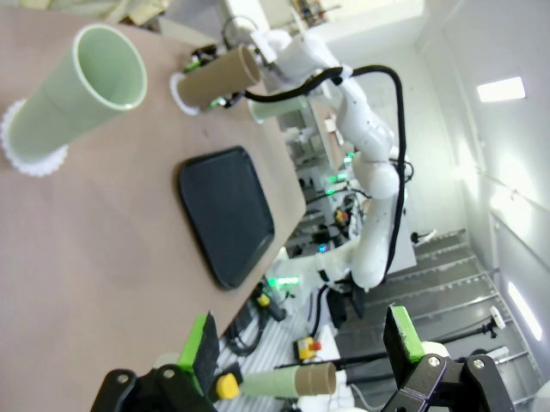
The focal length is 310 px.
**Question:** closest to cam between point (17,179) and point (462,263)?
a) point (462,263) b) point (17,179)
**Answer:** b)

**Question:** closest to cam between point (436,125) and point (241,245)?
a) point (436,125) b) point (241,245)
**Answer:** b)

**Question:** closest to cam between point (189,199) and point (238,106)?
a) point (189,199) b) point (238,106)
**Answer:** a)

